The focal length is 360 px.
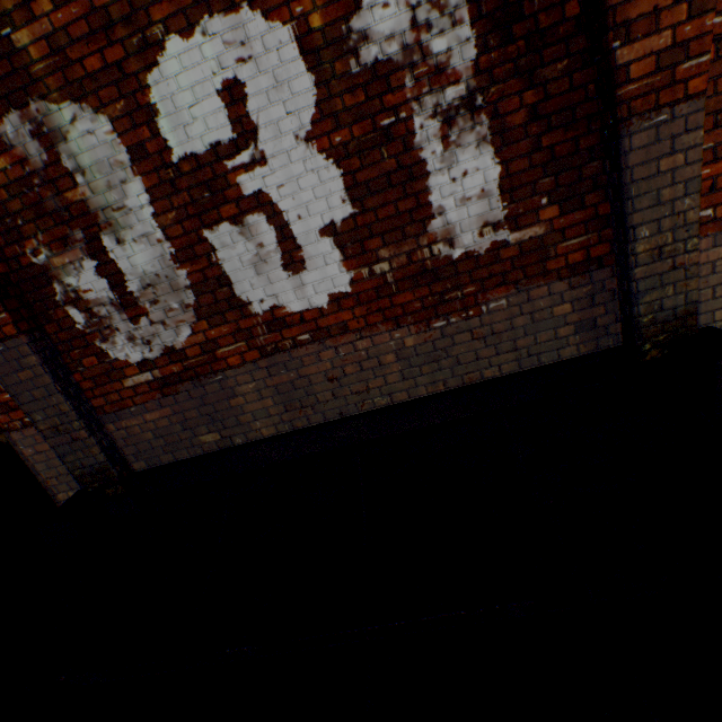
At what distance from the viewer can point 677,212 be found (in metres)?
2.36

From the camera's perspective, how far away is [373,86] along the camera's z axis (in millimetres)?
2359

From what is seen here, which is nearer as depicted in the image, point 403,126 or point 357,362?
point 403,126

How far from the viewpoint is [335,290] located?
112 inches

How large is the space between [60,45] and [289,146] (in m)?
1.59

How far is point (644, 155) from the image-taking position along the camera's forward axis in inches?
88.5

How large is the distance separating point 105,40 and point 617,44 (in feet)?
10.3

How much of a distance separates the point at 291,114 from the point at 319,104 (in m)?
0.20

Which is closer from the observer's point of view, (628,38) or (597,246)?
(628,38)

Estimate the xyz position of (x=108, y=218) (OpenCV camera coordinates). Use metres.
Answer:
(-1.92, -1.08, 2.74)

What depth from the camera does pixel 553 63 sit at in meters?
2.27

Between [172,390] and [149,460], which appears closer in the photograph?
[172,390]

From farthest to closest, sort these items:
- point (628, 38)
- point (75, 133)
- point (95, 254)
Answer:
point (95, 254)
point (75, 133)
point (628, 38)

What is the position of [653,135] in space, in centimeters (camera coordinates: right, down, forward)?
(179, -138, 221)

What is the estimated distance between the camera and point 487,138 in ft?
7.98

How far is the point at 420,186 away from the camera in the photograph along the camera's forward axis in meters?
2.56

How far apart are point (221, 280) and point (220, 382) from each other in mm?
911

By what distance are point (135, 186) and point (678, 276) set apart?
3.93 m

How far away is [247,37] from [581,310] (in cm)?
300

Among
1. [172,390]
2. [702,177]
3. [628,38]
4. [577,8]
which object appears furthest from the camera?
[172,390]

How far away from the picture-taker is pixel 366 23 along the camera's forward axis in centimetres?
224

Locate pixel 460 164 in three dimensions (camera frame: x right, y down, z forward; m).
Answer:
(0.69, -1.36, 2.49)

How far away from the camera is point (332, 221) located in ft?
8.77
